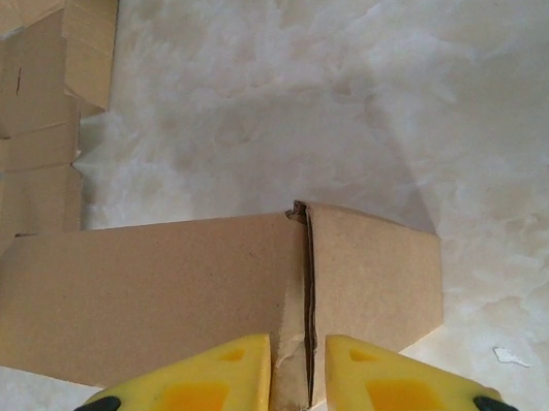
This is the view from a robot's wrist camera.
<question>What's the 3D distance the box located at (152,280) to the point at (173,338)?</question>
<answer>0.020 meters.</answer>
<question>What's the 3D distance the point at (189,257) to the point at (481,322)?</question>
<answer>0.168 meters.</answer>
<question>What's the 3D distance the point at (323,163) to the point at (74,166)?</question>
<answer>0.301 meters.</answer>
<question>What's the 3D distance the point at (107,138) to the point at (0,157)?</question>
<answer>0.215 meters.</answer>
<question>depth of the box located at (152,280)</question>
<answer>0.125 meters.</answer>
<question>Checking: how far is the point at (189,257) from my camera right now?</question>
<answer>0.120 meters.</answer>
